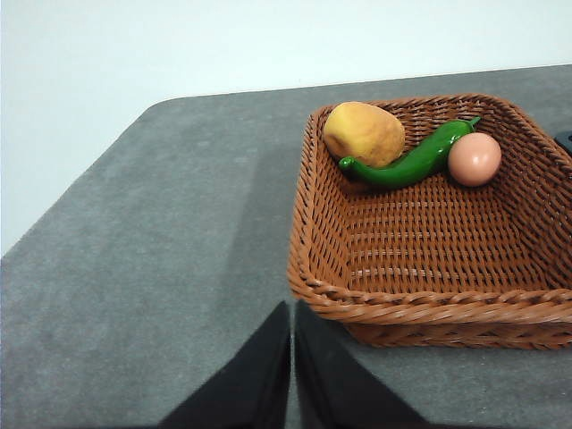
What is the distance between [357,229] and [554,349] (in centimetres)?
15.3

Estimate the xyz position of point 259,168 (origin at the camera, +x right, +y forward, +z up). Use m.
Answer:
(-0.038, 0.462, 0.053)

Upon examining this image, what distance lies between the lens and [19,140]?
0.758 meters

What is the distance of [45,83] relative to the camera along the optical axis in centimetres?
70.3

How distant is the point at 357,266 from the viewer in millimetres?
296

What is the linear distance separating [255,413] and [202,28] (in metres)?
0.694

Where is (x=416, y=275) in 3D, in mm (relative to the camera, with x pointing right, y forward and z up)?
(86, 283, -42)

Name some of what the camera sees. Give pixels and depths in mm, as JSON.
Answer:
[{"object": "green chili pepper", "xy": [412, 161], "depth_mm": 368}, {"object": "wicker basket", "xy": [401, 308], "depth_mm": 194}, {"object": "small pinkish egg", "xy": [473, 159], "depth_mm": 345}]

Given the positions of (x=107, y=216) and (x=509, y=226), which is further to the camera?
(x=107, y=216)

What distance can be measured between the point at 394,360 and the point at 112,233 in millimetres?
276

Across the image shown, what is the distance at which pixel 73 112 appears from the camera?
729 mm

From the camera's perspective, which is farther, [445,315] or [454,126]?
[454,126]

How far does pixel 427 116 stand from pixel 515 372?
0.268 m

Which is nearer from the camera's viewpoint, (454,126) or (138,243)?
(138,243)

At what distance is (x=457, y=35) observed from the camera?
654mm

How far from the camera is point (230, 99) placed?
701 mm

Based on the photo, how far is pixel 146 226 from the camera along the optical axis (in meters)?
0.383

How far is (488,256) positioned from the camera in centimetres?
29.3
